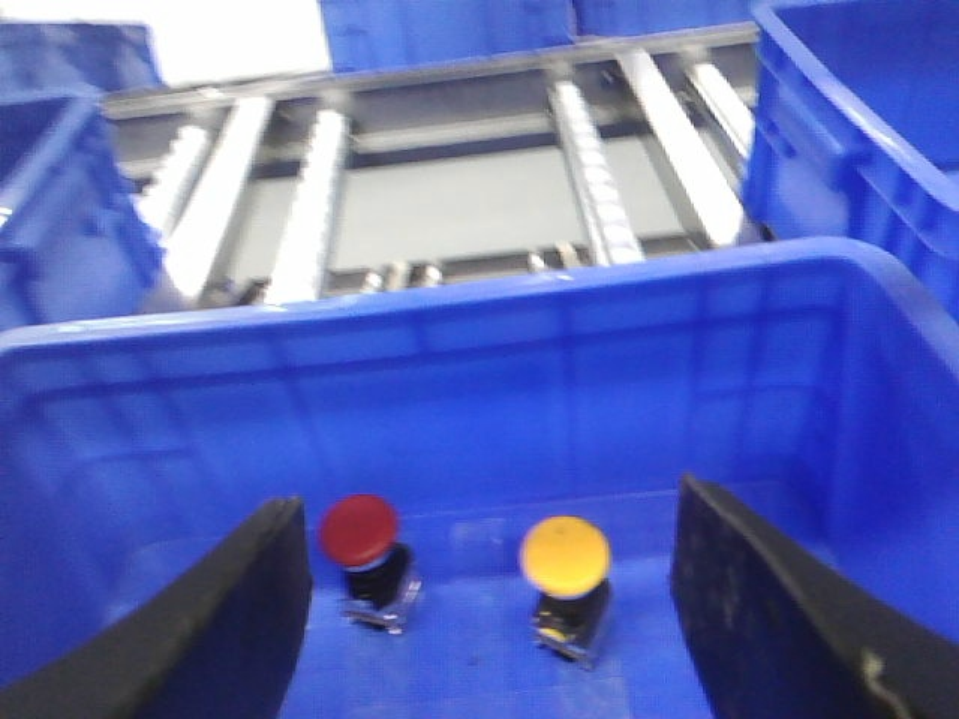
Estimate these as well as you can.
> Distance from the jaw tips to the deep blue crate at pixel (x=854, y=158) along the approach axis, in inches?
That'd be 14.2 inches.
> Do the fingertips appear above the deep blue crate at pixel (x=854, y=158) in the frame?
No.
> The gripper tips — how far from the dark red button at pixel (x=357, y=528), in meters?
Something like 0.253 meters.
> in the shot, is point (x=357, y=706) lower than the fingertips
Yes.
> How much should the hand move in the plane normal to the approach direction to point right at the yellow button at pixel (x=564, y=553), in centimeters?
The in-plane displacement from the gripper axis to the yellow button at pixel (x=564, y=553) amounts to 3.6 centimeters right and 13.4 centimeters down.
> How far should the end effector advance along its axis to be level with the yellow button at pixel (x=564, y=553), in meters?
0.180 meters more.
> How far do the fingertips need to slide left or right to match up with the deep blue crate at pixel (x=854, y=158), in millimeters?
For the deep blue crate at pixel (x=854, y=158): 222 millimeters right.
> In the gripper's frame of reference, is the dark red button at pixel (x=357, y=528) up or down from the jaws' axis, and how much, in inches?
The up/down offset of the dark red button at pixel (x=357, y=528) from the tool axis, in the end effector's frame, is 5.4 inches down.
